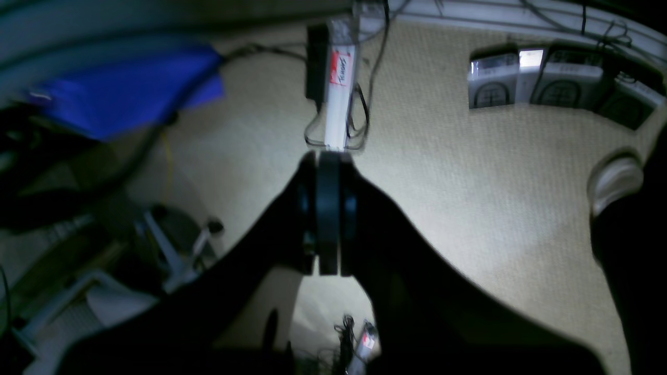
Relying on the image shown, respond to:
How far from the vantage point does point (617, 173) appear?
0.61m

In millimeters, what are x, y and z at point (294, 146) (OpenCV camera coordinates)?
(-138, -144, 1000)

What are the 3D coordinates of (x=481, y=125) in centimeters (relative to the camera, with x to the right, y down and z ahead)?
(36.6, -15.4, 70.7)

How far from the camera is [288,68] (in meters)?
0.86

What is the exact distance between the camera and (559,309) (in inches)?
34.07

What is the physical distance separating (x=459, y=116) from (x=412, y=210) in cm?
32.6

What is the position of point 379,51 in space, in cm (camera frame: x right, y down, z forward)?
(11.5, -34.5, 72.0)

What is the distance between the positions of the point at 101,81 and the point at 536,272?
3.431ft

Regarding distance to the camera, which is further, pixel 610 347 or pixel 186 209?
pixel 186 209

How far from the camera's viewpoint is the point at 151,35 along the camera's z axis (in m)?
0.20

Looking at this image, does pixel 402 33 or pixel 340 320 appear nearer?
pixel 402 33

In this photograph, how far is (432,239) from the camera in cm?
93.7

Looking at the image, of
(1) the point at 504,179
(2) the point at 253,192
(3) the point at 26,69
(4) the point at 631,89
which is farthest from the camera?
(2) the point at 253,192

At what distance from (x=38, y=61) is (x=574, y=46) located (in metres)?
0.75

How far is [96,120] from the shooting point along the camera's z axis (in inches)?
6.99

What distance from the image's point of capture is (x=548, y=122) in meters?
0.65

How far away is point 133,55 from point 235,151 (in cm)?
97.4

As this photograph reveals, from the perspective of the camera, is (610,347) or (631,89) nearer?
(631,89)

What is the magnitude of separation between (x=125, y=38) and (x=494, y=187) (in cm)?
82.0

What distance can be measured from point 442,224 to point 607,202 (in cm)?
38.5

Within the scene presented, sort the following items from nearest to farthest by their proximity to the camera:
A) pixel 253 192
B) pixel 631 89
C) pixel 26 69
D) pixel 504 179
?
pixel 26 69
pixel 631 89
pixel 504 179
pixel 253 192

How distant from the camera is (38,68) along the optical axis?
159mm

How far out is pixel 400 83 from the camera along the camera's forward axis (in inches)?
29.08
